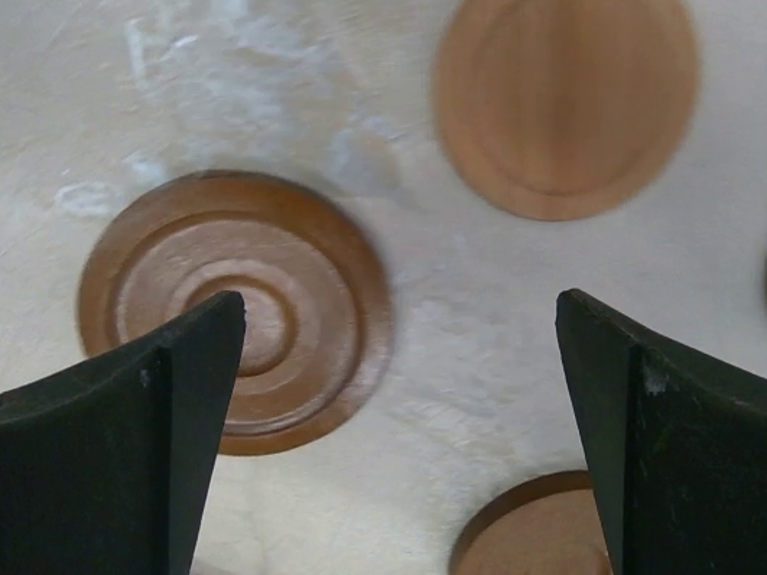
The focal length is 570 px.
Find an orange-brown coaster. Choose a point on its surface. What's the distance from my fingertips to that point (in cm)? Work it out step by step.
Where the fingertips would meet: pixel (399, 300), depth ≈ 15.0 cm
Orange-brown coaster: pixel (257, 236), depth ≈ 19.2 cm
Forward = object depth − fingertip depth = 19.2 − 15.0 = 4.2 cm
Right of the fingertips ≈ -4.8 cm
Down from the fingertips ≈ -1.7 cm
Total distance = √(forward² + right² + down²) = √(4.2² + (-4.8)² + (-1.7)²) = 6.6 cm
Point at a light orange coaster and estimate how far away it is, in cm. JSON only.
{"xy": [540, 529], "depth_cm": 25.0}
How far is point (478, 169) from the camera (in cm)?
19.3
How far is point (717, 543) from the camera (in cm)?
7.6
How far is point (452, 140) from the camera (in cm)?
19.0
